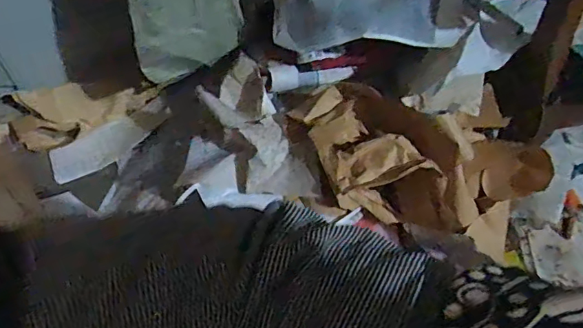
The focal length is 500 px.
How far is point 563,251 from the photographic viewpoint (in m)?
0.91

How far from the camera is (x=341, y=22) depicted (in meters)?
0.66

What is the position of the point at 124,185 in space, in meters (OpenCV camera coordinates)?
(-0.343, 0.043, 1.035)

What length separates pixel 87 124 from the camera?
1124 millimetres

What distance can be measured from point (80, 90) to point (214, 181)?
529mm

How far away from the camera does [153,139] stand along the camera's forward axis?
3.469 feet

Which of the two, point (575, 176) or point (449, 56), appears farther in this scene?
point (575, 176)

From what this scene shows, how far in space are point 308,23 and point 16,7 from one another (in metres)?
0.67

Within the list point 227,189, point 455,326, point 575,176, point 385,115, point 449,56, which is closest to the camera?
point 455,326

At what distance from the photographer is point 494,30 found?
2.242ft

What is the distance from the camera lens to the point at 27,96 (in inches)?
45.28

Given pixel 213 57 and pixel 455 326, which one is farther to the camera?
pixel 213 57

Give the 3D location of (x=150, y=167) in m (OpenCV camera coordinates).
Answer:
(-0.288, 0.008, 1.028)

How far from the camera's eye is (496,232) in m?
0.69

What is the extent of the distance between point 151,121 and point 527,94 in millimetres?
728

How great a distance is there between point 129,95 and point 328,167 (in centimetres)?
60.0

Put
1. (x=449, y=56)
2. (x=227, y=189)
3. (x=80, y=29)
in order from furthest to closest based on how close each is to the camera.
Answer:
(x=80, y=29)
(x=227, y=189)
(x=449, y=56)

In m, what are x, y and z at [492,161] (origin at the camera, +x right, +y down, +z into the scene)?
(0.302, -0.004, 0.750)

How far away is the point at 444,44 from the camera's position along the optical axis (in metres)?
0.64

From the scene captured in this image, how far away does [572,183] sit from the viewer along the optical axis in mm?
938

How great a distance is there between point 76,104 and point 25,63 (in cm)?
13.5

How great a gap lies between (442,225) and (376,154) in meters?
0.13

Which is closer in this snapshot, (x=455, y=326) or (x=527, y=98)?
(x=455, y=326)
